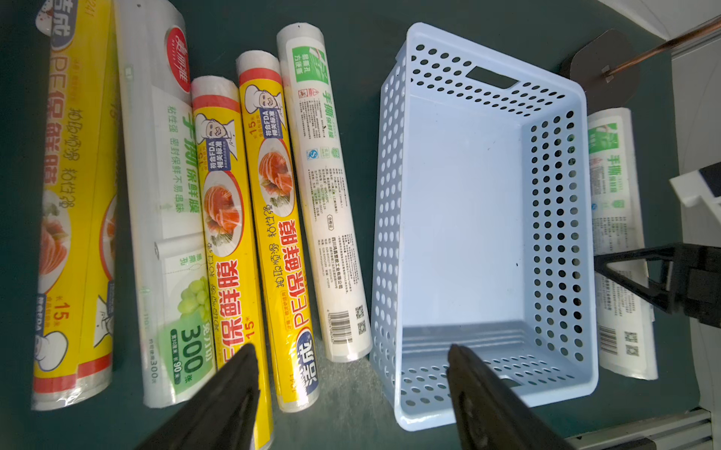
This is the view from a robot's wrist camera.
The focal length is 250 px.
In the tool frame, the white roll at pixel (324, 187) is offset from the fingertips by 3.0 cm to the left, 0.7 cm up and 15.6 cm forward.
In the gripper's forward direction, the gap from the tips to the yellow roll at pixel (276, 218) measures 13.5 cm.
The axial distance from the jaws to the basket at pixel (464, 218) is 22.9 cm.
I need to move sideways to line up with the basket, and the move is 13.9 cm to the right.
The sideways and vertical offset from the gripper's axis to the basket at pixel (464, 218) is 13.9 cm to the right and 6.0 cm down.
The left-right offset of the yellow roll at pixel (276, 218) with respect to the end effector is 7.0 cm to the left.
